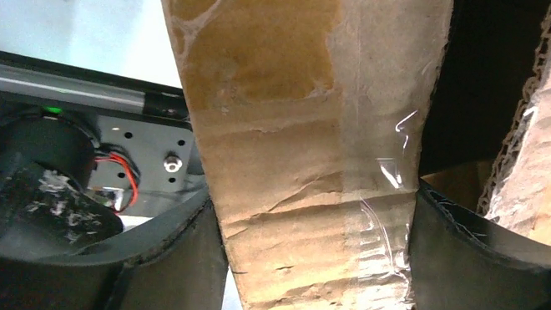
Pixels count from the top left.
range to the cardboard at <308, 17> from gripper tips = 83 mm
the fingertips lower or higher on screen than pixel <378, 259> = higher
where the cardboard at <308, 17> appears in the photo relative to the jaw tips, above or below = above
